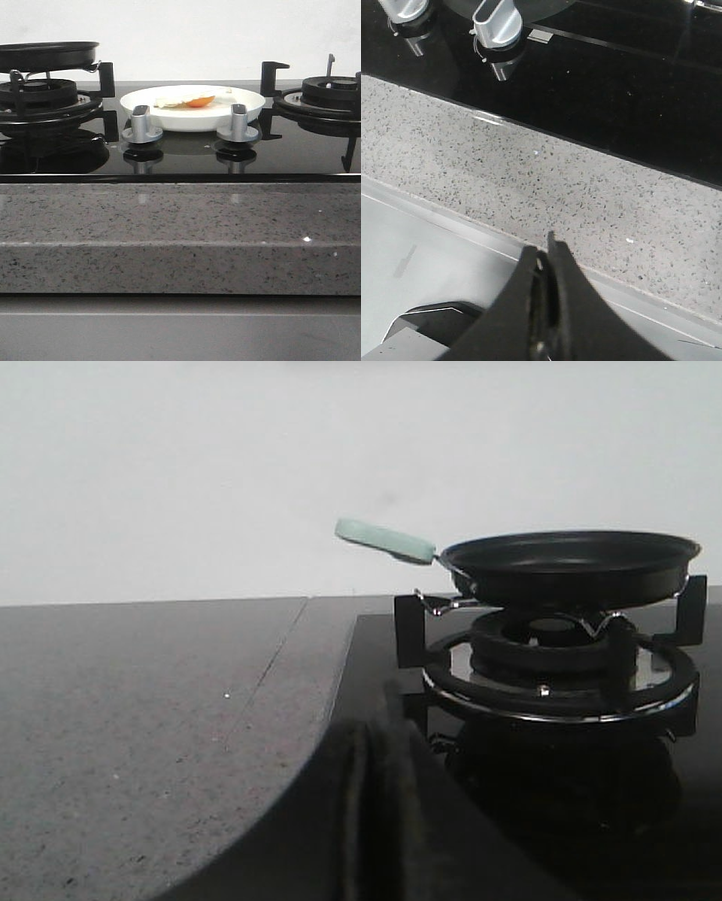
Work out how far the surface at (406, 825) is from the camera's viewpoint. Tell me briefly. Depth: 8.6 centimeters.
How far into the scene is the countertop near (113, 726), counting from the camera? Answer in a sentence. Its depth is about 43.8 centimeters.
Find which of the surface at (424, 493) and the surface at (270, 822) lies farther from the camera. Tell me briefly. The surface at (424, 493), I'd say.
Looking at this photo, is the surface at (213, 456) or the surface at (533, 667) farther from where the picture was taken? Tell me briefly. Looks like the surface at (213, 456).
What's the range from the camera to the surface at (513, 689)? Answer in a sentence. That's 41.8 centimeters.
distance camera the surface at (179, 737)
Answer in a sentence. The camera is 41.8 centimeters from the surface at (179, 737).
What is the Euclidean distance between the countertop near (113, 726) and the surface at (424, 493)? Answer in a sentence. The distance is about 41.0 centimeters.
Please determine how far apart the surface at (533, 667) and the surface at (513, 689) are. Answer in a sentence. They're about 1.8 centimeters apart.
